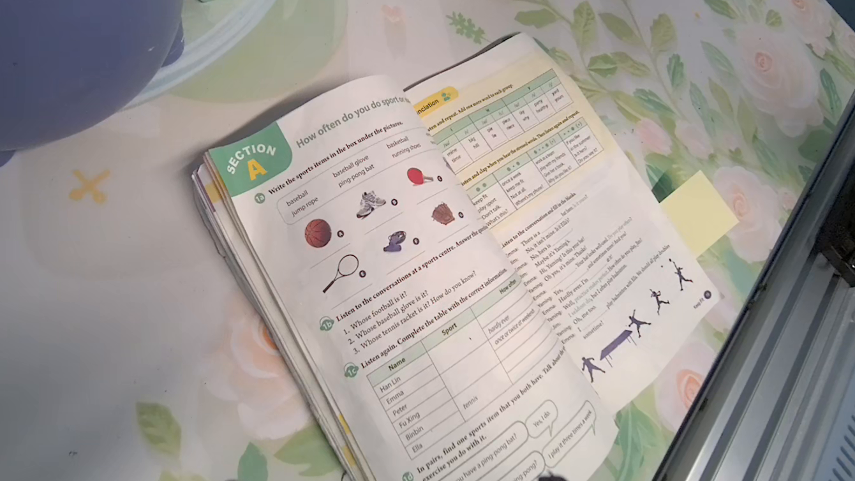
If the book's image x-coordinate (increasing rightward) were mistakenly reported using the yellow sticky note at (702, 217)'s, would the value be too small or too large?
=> Too large.
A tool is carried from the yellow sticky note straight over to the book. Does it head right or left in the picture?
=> Left.
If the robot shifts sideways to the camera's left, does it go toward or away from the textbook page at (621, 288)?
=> Away from.
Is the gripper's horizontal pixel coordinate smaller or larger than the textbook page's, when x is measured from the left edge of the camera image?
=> Smaller.
